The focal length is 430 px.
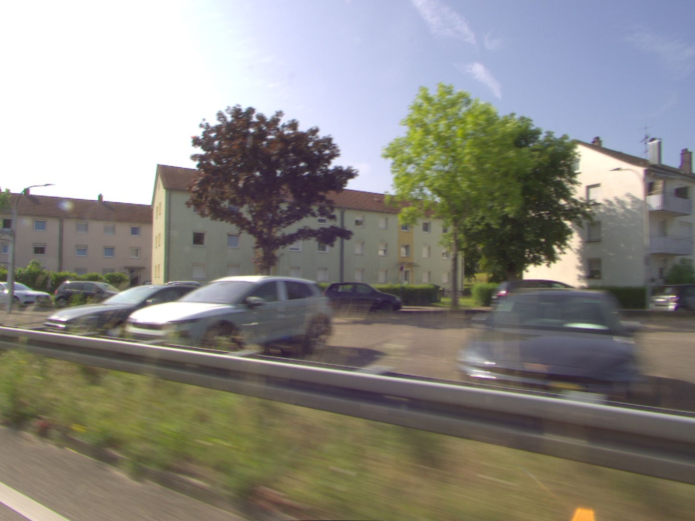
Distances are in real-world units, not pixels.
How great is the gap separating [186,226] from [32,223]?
84.1 ft

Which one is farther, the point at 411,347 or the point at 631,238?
the point at 631,238

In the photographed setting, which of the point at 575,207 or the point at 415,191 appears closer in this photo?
the point at 415,191

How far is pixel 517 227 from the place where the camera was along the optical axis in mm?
28458

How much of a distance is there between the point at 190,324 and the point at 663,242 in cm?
3270

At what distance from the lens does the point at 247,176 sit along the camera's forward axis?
1753 centimetres

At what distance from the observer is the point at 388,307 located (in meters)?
19.6

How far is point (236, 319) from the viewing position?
7.19 meters

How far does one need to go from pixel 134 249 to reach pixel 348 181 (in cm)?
4571

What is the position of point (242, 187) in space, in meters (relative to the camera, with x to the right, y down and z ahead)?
(-4.35, -2.86, 17.41)

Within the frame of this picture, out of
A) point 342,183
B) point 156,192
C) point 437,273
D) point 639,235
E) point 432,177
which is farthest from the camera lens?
point 437,273

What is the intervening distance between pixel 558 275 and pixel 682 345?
85.6ft

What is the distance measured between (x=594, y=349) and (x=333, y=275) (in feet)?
121

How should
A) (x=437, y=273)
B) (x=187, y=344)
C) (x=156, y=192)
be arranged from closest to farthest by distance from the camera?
(x=187, y=344)
(x=156, y=192)
(x=437, y=273)

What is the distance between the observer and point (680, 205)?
30591 mm

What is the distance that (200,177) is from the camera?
1775cm

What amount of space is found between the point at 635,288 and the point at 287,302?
27648mm

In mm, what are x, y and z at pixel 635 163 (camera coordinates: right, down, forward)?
(19970, -6486, 30717)

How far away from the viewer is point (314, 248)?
39.9 m

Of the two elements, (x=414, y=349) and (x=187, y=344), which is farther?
(x=414, y=349)

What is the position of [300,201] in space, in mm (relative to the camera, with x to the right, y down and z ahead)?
(-2352, -2805, 21197)

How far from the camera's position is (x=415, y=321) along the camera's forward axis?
16337mm

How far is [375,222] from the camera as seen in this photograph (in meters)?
43.5
